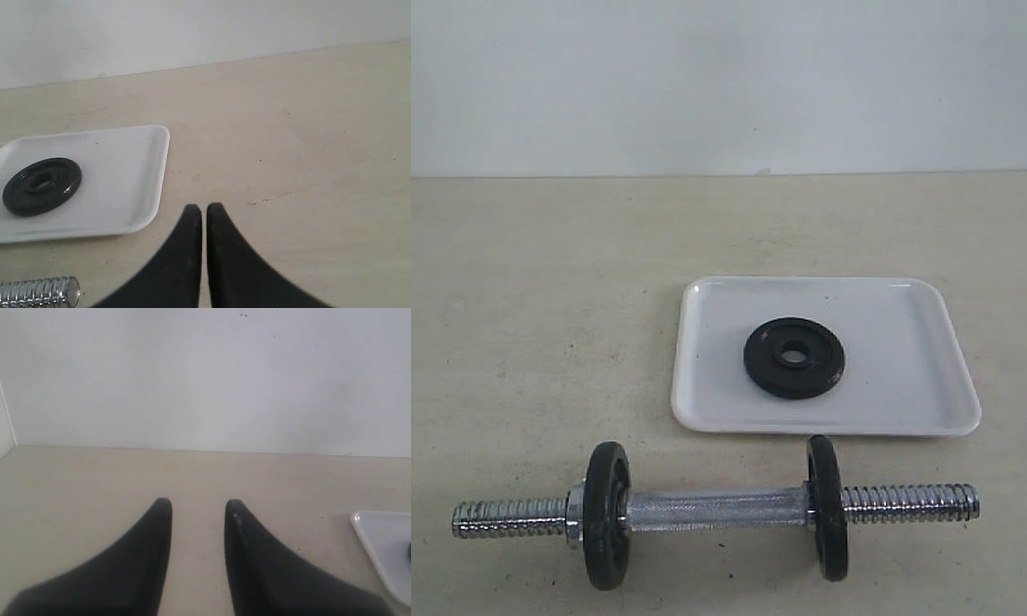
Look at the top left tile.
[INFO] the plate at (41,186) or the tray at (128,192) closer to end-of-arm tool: the tray
